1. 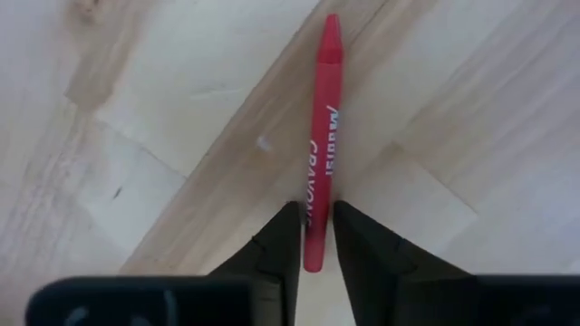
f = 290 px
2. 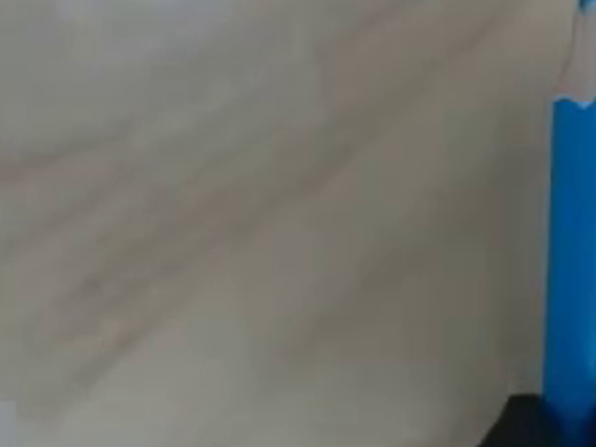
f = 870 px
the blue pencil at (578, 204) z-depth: 92 mm.
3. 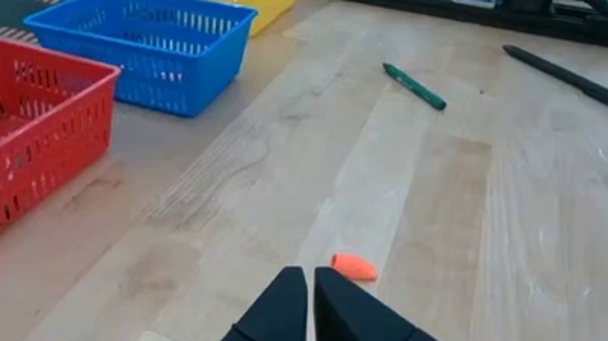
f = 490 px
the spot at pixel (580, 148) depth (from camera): 390 mm.
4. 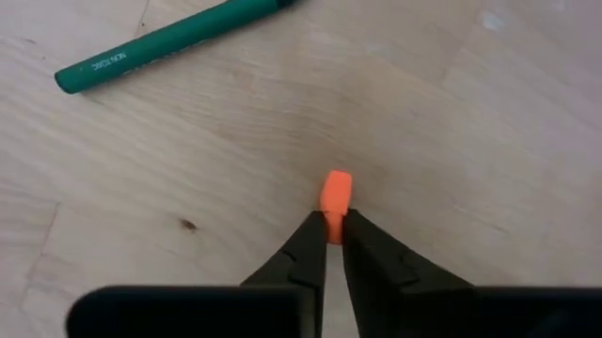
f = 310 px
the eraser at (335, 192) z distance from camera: 102 mm.
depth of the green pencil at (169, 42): 93 mm.
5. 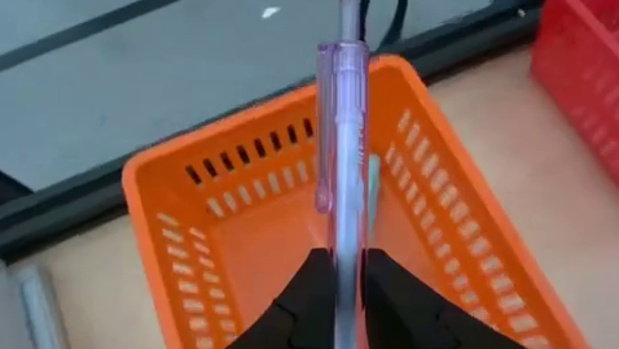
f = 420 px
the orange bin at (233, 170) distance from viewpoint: 170 mm.
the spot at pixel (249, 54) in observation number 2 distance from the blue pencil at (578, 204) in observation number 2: 40 mm.
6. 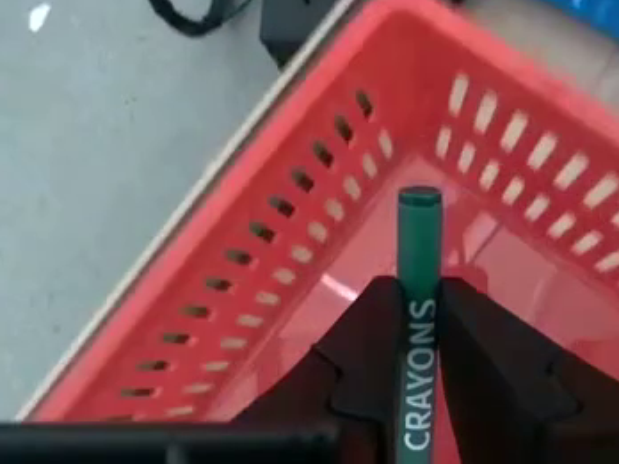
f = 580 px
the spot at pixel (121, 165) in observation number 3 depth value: 319 mm.
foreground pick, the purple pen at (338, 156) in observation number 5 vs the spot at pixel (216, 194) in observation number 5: The purple pen at (338, 156) in observation number 5.
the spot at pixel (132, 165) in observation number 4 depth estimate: 104 mm.
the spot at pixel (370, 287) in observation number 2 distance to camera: 106 mm.
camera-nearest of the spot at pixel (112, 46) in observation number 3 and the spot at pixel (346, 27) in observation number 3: The spot at pixel (112, 46) in observation number 3.
